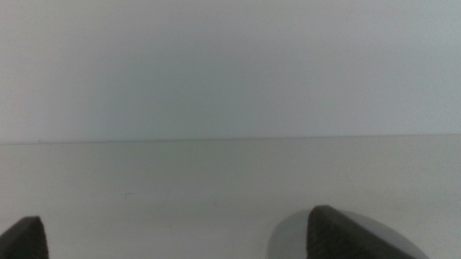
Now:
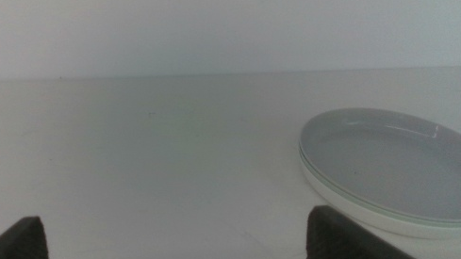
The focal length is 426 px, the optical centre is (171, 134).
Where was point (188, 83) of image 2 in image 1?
[166, 152]
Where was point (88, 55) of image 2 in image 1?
[69, 121]
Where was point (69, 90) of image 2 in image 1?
[48, 159]
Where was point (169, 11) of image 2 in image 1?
[151, 86]
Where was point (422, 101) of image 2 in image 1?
[388, 185]
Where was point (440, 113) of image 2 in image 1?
[403, 203]
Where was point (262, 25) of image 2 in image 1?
[242, 100]
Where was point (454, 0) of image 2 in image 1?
[429, 83]
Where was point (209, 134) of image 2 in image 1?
[183, 226]
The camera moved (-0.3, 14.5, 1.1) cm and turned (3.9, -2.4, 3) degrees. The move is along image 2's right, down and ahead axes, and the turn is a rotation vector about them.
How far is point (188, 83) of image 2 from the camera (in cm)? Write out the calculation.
In image 1: (166, 152)
Lens distortion: small
With the camera's turn undone = (166, 152) rotated by (-3.9, 2.4, -3) degrees = (186, 181)
Parallax in y = 181 − 83 = 98 px
Pixels from centre = 181 − 134 = 47 px
Depth = (focal length × move down − pixels from centre × move ahead) / parallax = (426 × 14.5 − 47 × 1.1) / 98 = (6177 − 51.7) / 98 = 6125.3 / 98 = 62.5 cm
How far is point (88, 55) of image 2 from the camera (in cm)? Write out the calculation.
In image 1: (69, 121)
Lens distortion: small
With the camera's turn undone = (69, 121) rotated by (-3.9, 2.4, -3) degrees = (88, 155)
Parallax in y = 155 − 55 = 100 px
Pixels from centre = 155 − 134 = 21 px
Depth = (focal length × move down − pixels from centre × move ahead) / parallax = (426 × 14.5 − 21 × 1.1) / 100 = (6177 − 23.1) / 100 = 6153.9 / 100 = 61.5 cm
